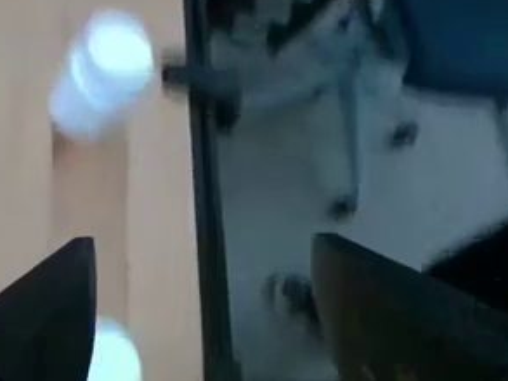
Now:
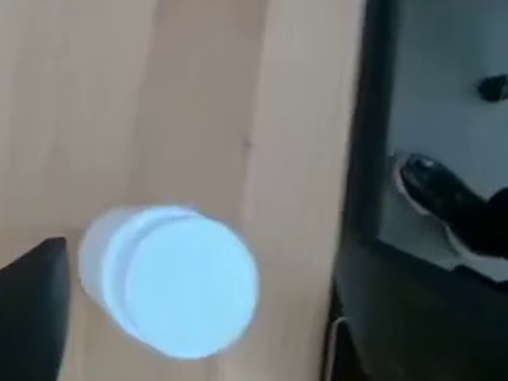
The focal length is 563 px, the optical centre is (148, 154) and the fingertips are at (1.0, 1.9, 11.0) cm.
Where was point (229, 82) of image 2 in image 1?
[107, 234]
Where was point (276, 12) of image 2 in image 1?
[134, 186]
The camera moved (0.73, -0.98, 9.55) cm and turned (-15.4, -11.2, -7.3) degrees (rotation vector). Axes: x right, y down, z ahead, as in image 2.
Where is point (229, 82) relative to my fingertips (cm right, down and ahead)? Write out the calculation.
Match in image 1: (107, 234)
Lens distortion: small, but the shift is too small to rely on once the turn is undone
Estimated depth ≈ 22.9 cm
Right of the camera = (x − centre x) × depth ÷ focal length = (229 − 148) × 22.9 ÷ 563 = 3.3 cm
Down from the camera = (y − centre y) × depth ÷ focal length = (82 − 154) × 22.9 ÷ 563 = -2.9 cm
From the fingertips = (right, down, depth) − fingertips = (3.3, -2.9, 22.9) − (1.0, 1.9, 11.0) = (2.3, -4.8, 11.9) cm
If I closed now, would that point be between the fingertips? no
